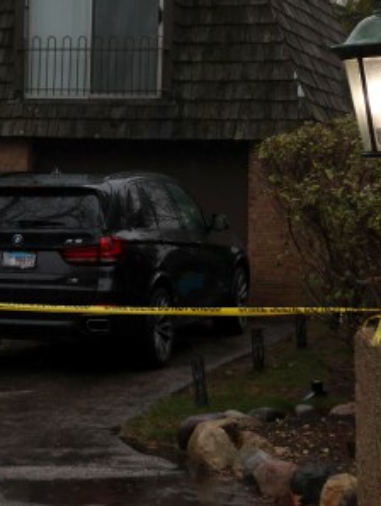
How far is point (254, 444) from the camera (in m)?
8.63
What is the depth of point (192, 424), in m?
9.14
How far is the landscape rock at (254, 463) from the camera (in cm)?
837.5
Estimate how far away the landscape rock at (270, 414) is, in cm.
957.8
